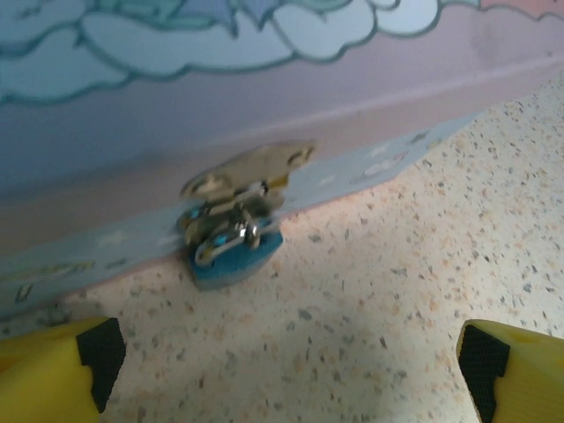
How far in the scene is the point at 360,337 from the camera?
11.5 cm

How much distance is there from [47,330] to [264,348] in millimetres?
58

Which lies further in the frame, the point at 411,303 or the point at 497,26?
the point at 411,303

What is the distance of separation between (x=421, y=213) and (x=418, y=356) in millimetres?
54

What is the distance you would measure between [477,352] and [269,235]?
0.063 m

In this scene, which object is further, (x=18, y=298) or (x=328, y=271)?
(x=328, y=271)

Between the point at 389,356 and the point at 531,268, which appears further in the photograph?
the point at 531,268

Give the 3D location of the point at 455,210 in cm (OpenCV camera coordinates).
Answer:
(7.2, 0.0, 14.2)

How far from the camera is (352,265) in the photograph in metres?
0.122

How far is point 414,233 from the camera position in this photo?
13.3cm

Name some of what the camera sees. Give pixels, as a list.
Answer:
- pale metal hasp (251, 167)
- small padlock (231, 245)

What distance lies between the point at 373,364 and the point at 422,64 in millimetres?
94

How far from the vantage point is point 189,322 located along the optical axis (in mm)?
102

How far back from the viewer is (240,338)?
0.105 meters

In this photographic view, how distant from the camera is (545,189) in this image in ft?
0.526

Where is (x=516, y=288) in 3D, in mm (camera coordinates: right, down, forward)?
(95, 31, 138)

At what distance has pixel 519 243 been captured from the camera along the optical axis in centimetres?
14.6

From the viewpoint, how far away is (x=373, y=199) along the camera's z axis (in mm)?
133
